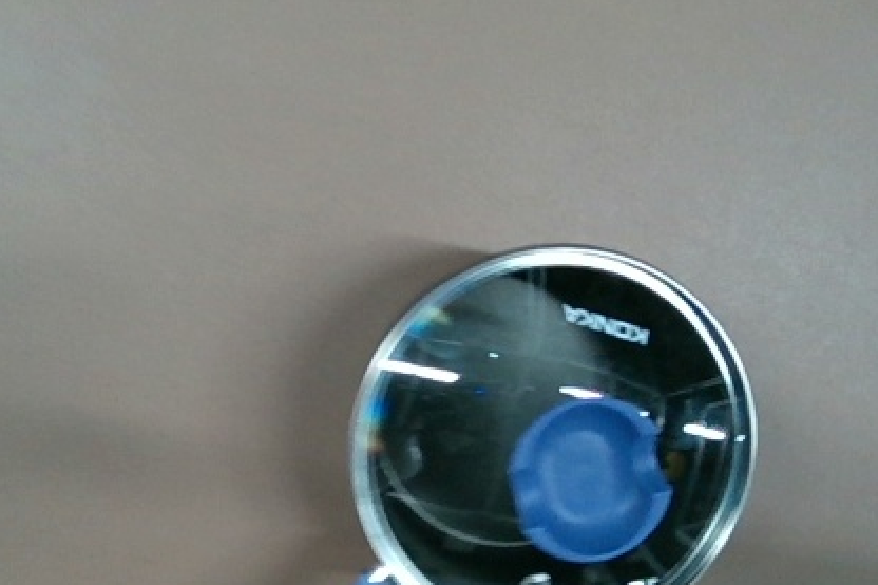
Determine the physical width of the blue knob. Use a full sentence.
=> From the image, the width of the blue knob is estimated at 5.4 centimeters.
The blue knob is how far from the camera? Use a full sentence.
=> The blue knob lies at roughly 29.9 centimeters from the camera.
